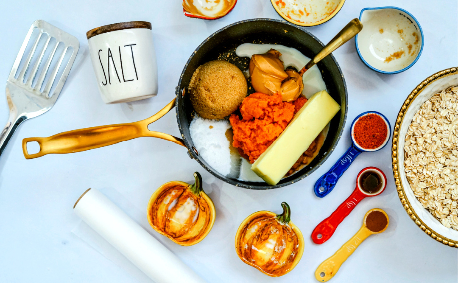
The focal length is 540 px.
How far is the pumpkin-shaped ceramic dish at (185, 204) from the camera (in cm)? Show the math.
Endpoints: (167, 182), (195, 244)
Actual size ≈ 8.1 cm
Size in the image = √((195 - 167)² + (244 - 182)²) = 68 px
Distance = focal length · actual size / size in the image = 540 · 8.1 / 68 = 64.3 cm
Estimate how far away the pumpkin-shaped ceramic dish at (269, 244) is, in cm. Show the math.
Endpoints: (254, 212), (283, 275)
Actual size ≈ 8.2 cm
Size in the image = √((283 - 254)² + (275 - 212)²) = 69 px
Distance = focal length · actual size / size in the image = 540 · 8.2 / 69 = 64.2 cm
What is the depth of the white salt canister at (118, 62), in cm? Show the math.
Endpoints: (117, 23), (129, 101)
Actual size ≈ 8.9 cm
Size in the image = √((129 - 117)² + (101 - 23)²) = 79 px
Distance = focal length · actual size / size in the image = 540 · 8.9 / 79 = 60.8 cm
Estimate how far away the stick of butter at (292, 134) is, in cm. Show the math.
Endpoints: (331, 97), (261, 178)
Actual size ≈ 12.0 cm
Size in the image = √((331 - 261)² + (178 - 97)²) = 107 px
Distance = focal length · actual size / size in the image = 540 · 12.0 / 107 = 60.6 cm
